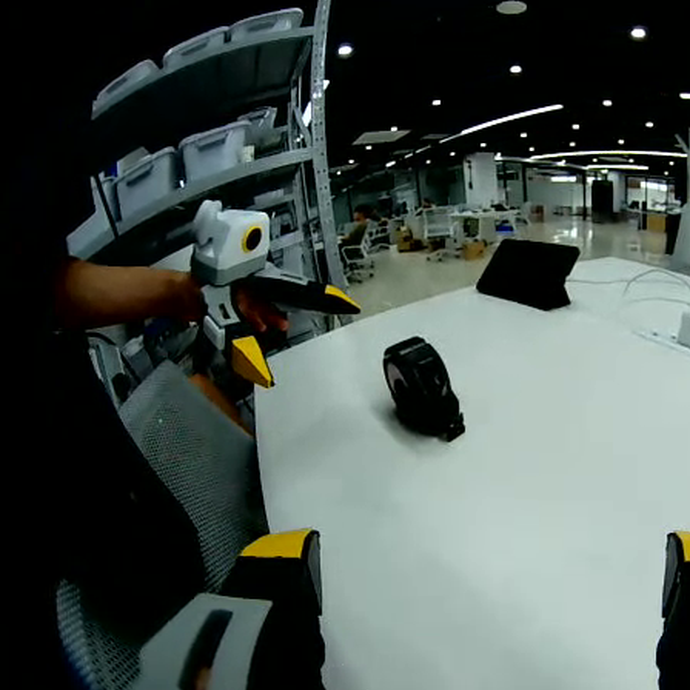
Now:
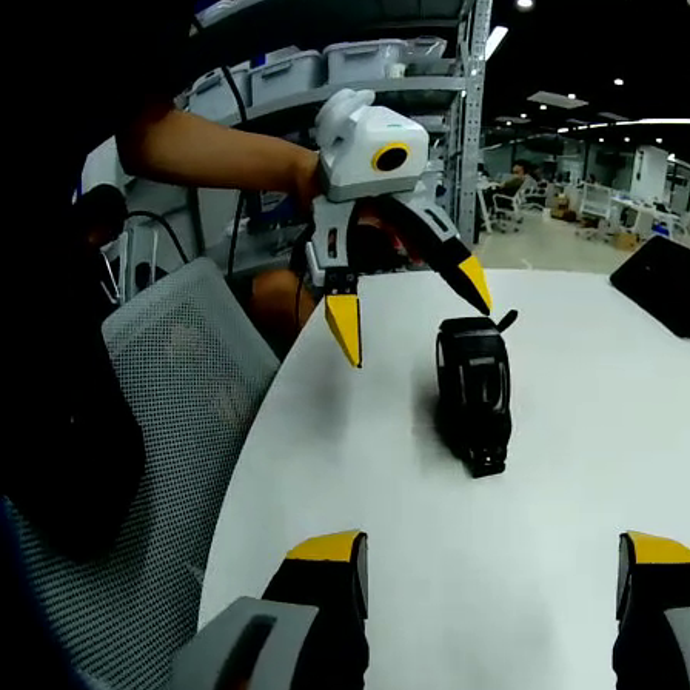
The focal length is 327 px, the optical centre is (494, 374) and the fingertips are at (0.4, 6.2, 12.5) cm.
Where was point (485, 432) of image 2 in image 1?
[444, 407]
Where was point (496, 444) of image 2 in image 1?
[454, 413]
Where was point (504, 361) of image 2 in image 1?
[438, 359]
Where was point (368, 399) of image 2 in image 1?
[342, 427]
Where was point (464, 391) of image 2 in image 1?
[422, 386]
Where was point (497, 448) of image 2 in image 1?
[455, 417]
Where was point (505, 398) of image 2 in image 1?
[447, 384]
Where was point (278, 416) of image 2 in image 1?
[275, 466]
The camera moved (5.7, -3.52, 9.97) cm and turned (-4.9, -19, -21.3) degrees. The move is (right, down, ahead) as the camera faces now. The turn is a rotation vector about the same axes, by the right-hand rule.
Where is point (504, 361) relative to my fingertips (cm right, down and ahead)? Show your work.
In image 1: (438, 359)
Lens distortion: small
Without the rotation = (438, 359) rotated by (4.9, 19, 21.3) degrees = (560, 332)
Parallax in x = 560 - 504 = 56 px
Pixels from centre = 560 - 494 = 66 px
Depth = (focal length × move right - pixels from centre × move ahead) / parallax = (327 × 5.7 - 66 × 9.97) / 56 = (1863.9 - 658.02) / 56 = 1205.88 / 56 = 21.5 cm
Right of the camera = (x - centre x) × depth / focal length = (504 - 494) × 21.5 / 327 = 0.7 cm
Down from the camera = (y - centre y) × depth / focal length = (361 - 374) × 21.5 / 327 = -0.9 cm
Offset = (right, down, depth) - fingertips = (0.7, -0.9, 21.5) - (0.4, 6.2, 12.5) = (0.3, -7.1, 9.0) cm
Between the fingers? no
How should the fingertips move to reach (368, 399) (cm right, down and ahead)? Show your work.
In image 1: (342, 427)
Lens distortion: too large to triangulate
Depth ≈ 28.3 cm
Right of the camera ≈ -11.4 cm
Down from the camera ≈ 2.3 cm
Offset = (right, down, depth) - fingertips = (-11.4, 2.3, 28.3) - (0.4, 6.2, 12.5) = (-11.8, -3.9, 15.8) cm
Between the fingers? no
